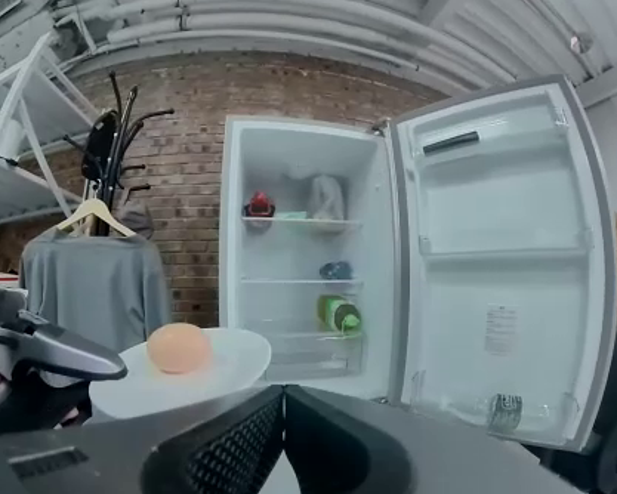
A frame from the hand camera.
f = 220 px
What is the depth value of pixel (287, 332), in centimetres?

around 92.8 centimetres

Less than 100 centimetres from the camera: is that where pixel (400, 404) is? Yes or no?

yes

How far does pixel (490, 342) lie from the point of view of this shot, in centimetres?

around 37.3 centimetres

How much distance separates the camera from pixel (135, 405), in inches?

around 3.6 inches

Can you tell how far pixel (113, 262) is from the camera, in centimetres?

around 50.7 centimetres

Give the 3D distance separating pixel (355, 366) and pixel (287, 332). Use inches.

around 14.1 inches

